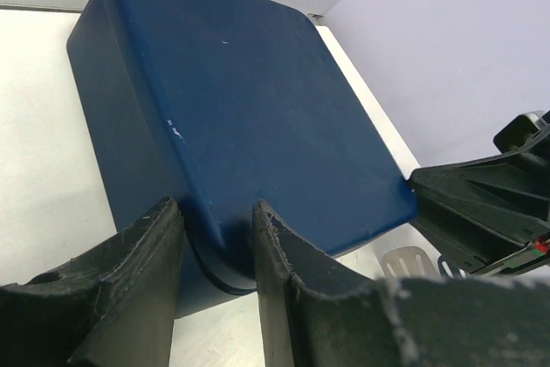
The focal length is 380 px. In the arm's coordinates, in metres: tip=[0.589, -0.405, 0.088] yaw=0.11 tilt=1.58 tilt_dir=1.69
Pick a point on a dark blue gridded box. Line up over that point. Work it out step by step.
Dark blue gridded box: pixel (230, 124)
Going straight down, the gripper lands at: (213, 205)
Gap right in the picture ≈ 0.003 m
Gap up in the picture ≈ 0.042 m
Picture right, in the arm's axes = (cos(yaw), sin(yaw)) = (cos(0.11), sin(0.11)) = (0.994, 0.110)
Picture up, in the arm's axes = (-sin(yaw), cos(yaw)) = (-0.110, 0.994)
Move = gap right · picture right + gap up · picture up = 0.003 · (0.994, 0.110) + 0.042 · (-0.110, 0.994) = (-0.002, 0.042) m
New position = tip + move = (0.589, -0.405) + (-0.002, 0.042) = (0.587, -0.363) m
Length of the move = √((-0.002)² + 0.042²) = 0.042 m
Lined up to begin with (within 0.02 m)? 0.042 ≥ 0.02, so no
